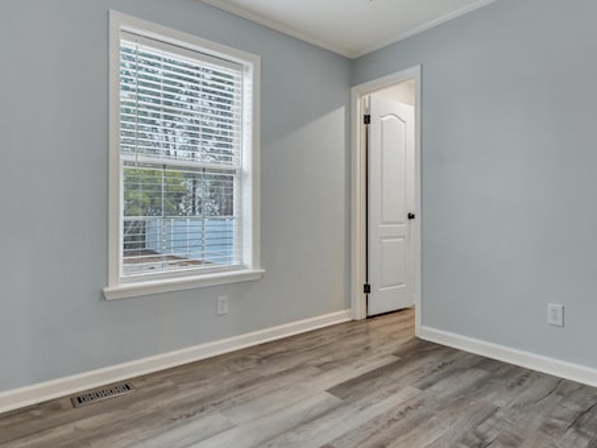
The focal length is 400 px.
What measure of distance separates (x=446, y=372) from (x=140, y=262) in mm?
2116

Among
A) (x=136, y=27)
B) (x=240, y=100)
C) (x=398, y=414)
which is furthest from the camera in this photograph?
(x=240, y=100)

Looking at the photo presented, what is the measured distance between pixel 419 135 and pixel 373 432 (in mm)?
2281

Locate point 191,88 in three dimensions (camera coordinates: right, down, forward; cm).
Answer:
(-75, -96, 284)

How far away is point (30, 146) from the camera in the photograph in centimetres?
225

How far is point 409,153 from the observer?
162 inches

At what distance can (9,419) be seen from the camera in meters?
2.11

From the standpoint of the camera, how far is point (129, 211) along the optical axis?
8.55 feet

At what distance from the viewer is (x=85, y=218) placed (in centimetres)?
242

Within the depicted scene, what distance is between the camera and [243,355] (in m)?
2.94

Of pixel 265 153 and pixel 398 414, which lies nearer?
pixel 398 414

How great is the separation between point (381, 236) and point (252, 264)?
1.43m

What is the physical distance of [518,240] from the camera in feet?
8.65

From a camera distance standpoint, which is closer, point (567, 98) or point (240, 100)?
point (567, 98)

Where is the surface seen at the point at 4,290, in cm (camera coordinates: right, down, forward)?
(-153, 35, 220)

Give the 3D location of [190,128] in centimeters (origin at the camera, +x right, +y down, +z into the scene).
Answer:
(-75, -68, 284)

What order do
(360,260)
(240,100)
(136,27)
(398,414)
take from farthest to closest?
1. (360,260)
2. (240,100)
3. (136,27)
4. (398,414)

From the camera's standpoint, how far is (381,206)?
154 inches

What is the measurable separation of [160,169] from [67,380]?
4.45 ft

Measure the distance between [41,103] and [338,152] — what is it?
7.45 ft

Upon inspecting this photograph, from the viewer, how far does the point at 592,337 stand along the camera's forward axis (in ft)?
7.54

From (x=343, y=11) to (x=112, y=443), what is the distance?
10.1 ft

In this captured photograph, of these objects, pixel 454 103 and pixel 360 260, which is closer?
pixel 454 103
